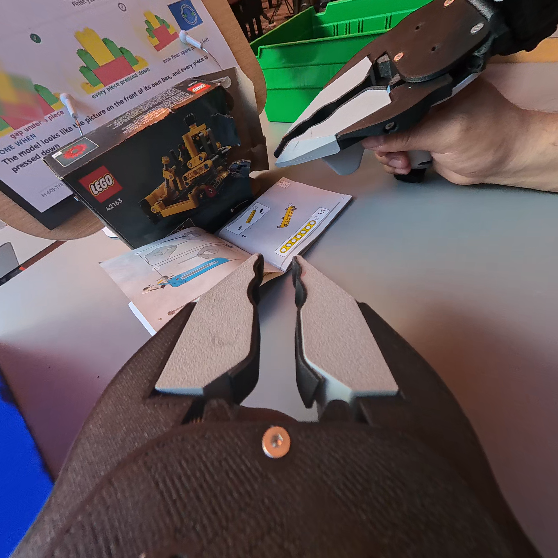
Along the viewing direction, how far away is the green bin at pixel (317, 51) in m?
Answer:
Around 0.297 m.
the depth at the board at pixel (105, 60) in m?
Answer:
Around 0.225 m.
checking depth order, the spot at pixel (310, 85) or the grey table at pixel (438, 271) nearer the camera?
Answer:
The grey table at pixel (438, 271).
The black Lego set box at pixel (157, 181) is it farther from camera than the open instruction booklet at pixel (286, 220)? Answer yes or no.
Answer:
No.
